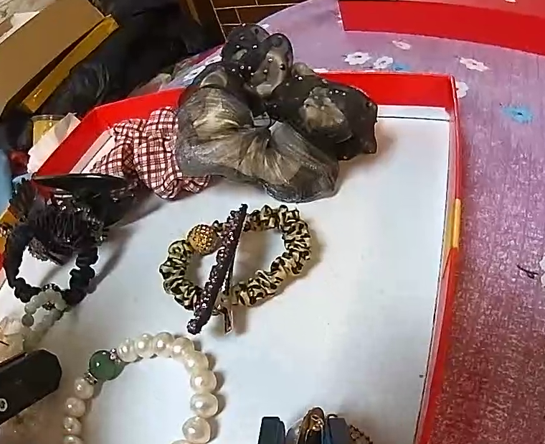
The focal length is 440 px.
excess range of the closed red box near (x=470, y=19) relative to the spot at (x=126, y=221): 8.9 centimetres.
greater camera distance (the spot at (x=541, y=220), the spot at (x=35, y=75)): The spot at (x=35, y=75).
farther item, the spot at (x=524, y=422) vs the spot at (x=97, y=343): The spot at (x=97, y=343).
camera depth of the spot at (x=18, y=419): 16.6 centimetres.
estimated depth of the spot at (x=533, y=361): 12.8 centimetres.
